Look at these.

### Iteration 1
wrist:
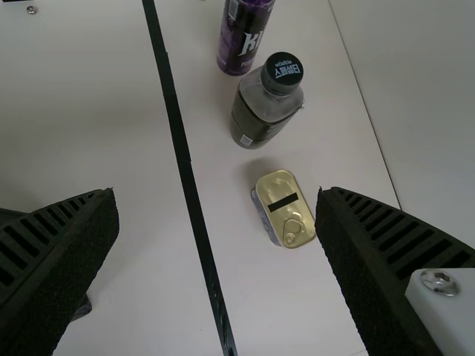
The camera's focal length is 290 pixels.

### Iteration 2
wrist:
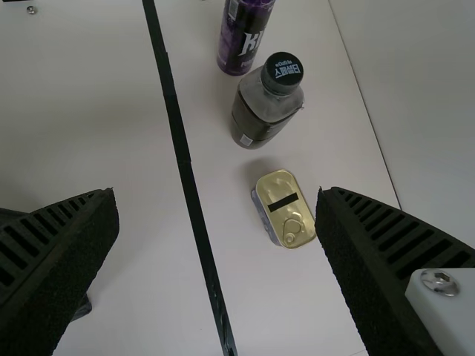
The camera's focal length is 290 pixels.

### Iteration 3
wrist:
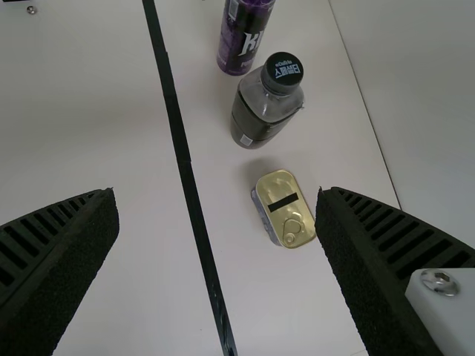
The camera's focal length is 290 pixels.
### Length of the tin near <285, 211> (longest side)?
10.1 centimeters

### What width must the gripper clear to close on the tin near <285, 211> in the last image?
6.2 centimeters

